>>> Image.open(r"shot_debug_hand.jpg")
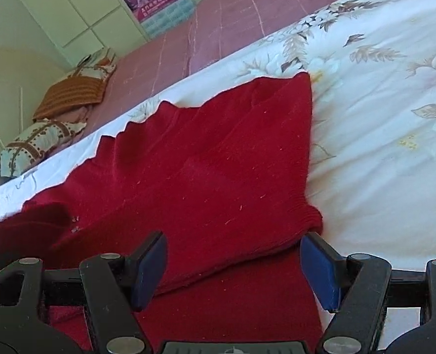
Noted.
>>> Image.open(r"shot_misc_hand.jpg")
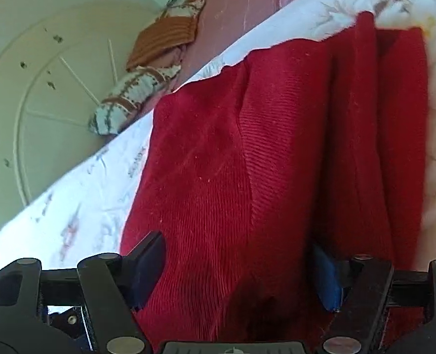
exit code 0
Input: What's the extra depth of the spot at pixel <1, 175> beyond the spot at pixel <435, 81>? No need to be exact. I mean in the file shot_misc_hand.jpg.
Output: Approximately 98 centimetres.
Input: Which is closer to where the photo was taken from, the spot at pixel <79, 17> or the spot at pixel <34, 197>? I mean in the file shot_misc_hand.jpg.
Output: The spot at pixel <34, 197>.
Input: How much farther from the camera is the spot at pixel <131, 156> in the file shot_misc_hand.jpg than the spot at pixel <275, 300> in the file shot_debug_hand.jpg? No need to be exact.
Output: 23 centimetres.
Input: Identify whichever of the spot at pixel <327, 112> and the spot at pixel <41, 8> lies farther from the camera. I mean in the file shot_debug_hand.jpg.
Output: The spot at pixel <41, 8>.
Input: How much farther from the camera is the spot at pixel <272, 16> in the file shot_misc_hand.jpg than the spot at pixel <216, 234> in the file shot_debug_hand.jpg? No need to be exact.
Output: 7 centimetres.
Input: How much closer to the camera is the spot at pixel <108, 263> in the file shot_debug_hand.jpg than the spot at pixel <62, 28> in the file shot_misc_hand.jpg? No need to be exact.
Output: 147 centimetres.
